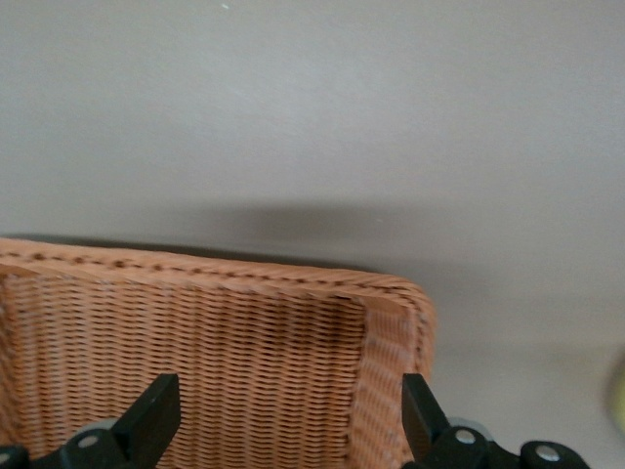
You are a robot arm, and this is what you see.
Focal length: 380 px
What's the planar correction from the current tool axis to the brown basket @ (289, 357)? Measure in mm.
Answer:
11 mm to the left and 45 mm down.
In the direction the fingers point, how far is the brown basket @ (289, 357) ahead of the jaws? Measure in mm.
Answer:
137 mm.
